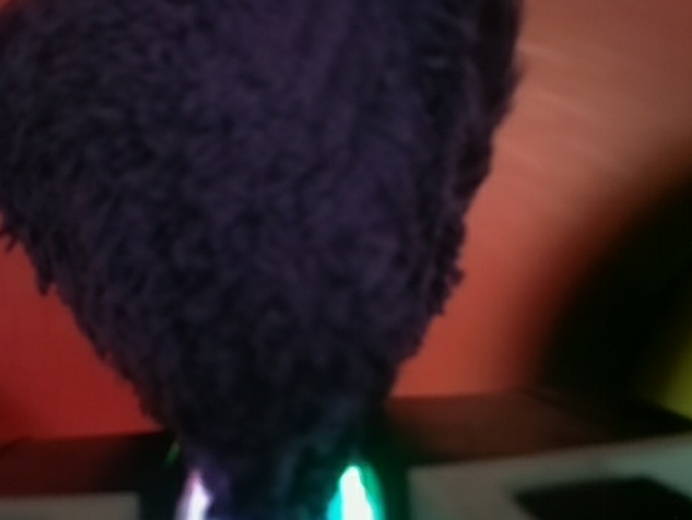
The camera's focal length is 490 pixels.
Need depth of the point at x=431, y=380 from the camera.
10.8 centimetres, roughly.
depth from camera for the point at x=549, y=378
Estimated at 10.9 centimetres.
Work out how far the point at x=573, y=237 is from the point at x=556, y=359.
Looks like 2.6 centimetres.
